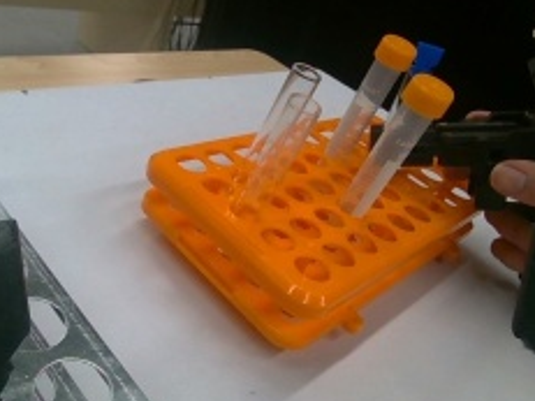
**Question:** Suppose the fingers open to 1.2 inches. Is the orange cap located at (427, 96) too wide to slip between them? (Y/N)
**Answer:** N.

**Question:** Getting the orange rack located at (297, 260) to the orange cap located at (427, 96) means moving it which way on screen, right or left?
**Answer:** Right.

**Question:** When the orange rack located at (297, 260) is moved to the blue cap located at (427, 49), does it go right or left in the photo?
**Answer:** Right.

**Question:** Which way does the orange rack located at (297, 260) have to go in the picture to reach the orange cap located at (427, 96)? Up or down?
**Answer:** Up.

**Question:** which way does the blue cap located at (427, 49) move in the image to get to the orange rack located at (297, 260), up or down?
**Answer:** Down.

